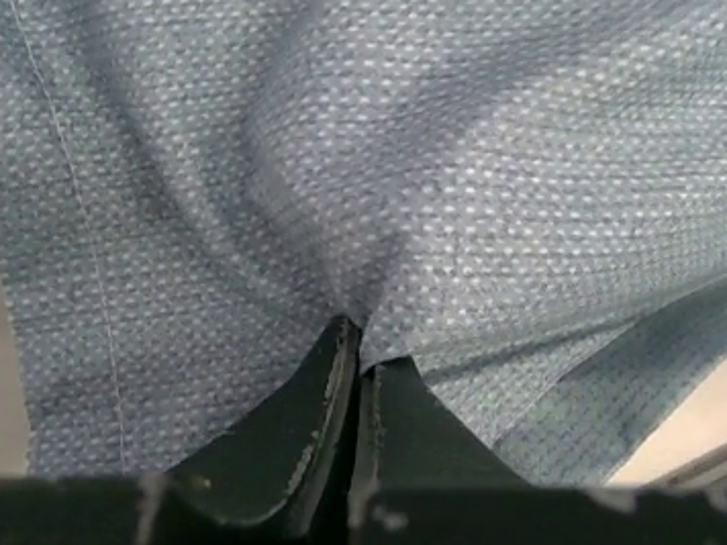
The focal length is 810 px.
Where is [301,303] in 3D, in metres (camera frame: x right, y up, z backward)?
(-0.011, -0.006, -0.151)

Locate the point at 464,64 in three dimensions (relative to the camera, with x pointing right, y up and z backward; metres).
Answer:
(0.017, 0.035, -0.133)

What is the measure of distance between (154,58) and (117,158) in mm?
21

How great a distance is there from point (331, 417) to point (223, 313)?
6.4 cm

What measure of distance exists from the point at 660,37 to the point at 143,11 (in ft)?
0.294

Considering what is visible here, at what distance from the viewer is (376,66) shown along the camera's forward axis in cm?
13.0

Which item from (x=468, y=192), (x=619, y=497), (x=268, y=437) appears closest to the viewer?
(x=619, y=497)

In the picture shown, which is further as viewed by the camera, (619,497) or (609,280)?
(609,280)

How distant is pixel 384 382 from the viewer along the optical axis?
107 millimetres

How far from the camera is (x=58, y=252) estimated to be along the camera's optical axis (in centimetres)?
15.4

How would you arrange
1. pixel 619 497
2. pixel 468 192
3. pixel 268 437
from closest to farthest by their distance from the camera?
1. pixel 619 497
2. pixel 268 437
3. pixel 468 192

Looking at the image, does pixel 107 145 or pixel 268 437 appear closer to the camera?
pixel 268 437

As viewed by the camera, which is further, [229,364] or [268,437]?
[229,364]

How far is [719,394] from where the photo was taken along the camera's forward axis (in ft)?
1.646

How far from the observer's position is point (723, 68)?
0.148 m

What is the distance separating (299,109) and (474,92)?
0.029 metres

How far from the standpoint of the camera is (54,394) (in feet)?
0.512

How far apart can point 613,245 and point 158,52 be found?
87 mm

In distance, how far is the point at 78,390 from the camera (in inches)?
6.14

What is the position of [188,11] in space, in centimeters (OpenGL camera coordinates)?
(-3.0, 4.6, -13.9)

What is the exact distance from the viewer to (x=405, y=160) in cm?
12.7

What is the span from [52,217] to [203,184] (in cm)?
3.1

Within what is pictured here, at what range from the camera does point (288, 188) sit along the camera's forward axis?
132 mm
